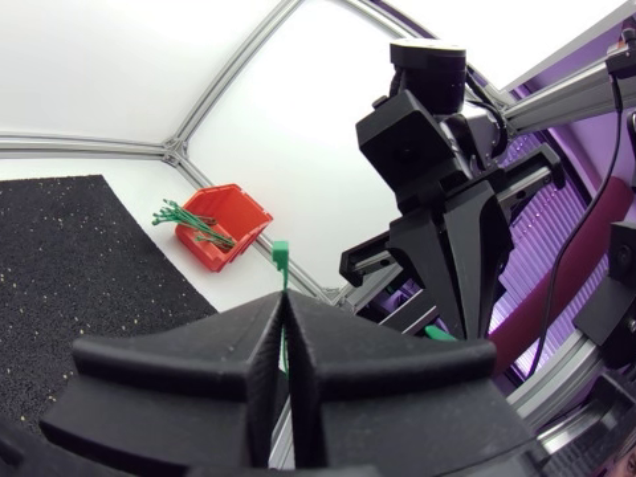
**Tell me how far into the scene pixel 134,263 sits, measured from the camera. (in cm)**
44.0 cm.

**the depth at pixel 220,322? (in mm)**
63 mm.

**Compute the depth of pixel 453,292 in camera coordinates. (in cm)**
13.2 cm.

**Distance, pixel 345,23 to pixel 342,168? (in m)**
0.451 m.

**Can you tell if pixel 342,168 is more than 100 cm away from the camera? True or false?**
False.

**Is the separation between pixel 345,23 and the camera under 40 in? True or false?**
True.

